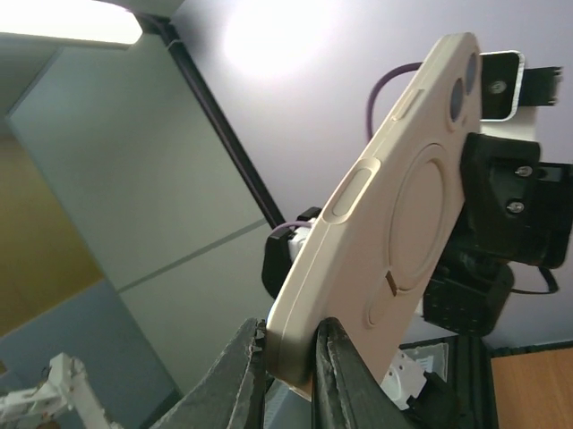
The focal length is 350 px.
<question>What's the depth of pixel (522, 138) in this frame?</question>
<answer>8.7 inches</answer>
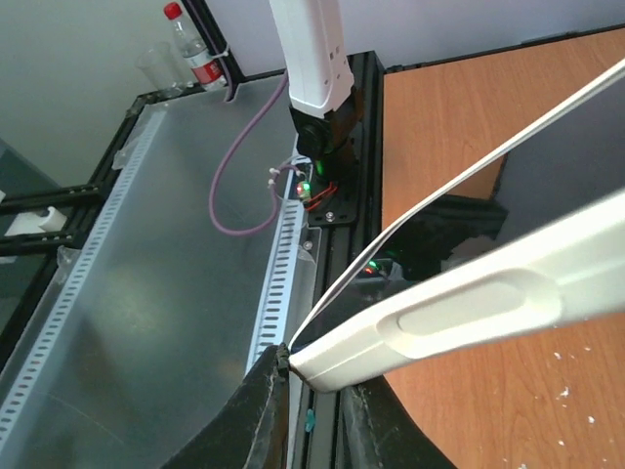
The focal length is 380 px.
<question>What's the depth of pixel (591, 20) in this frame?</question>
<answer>25.0 inches</answer>
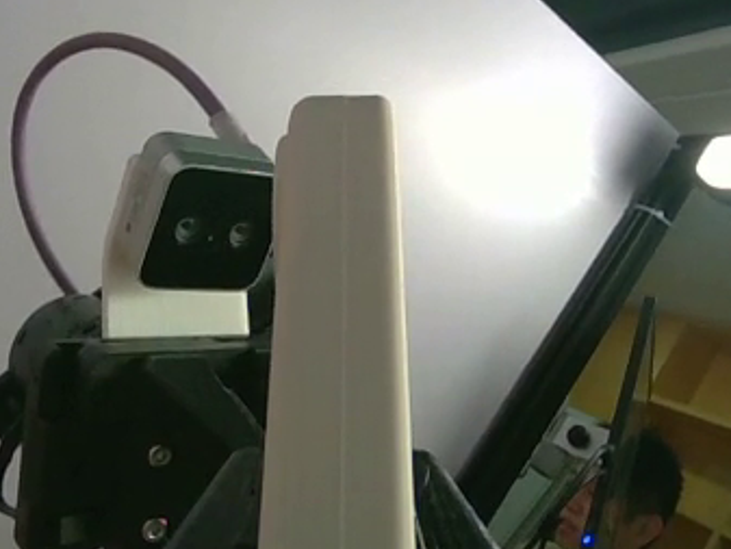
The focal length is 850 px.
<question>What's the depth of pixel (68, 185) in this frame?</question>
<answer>28.7 inches</answer>
